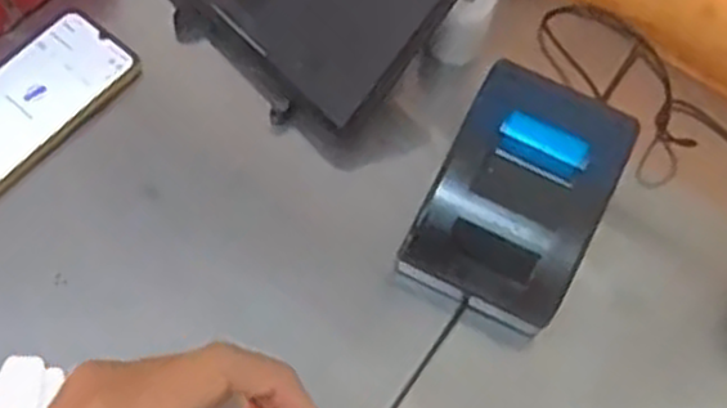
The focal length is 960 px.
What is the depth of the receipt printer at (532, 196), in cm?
65.3
